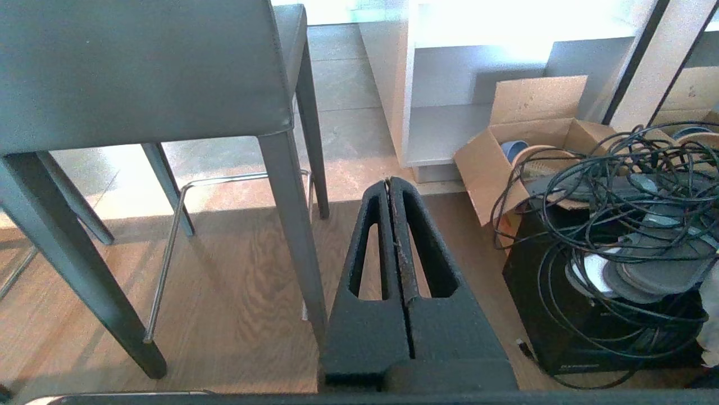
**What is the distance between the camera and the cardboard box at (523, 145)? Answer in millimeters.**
943 mm

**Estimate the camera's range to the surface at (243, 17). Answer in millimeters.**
321 mm

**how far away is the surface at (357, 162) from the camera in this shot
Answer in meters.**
1.221 m

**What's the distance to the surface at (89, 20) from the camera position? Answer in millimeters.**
305 mm

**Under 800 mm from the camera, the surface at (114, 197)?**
No

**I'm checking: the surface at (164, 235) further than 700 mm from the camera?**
Yes

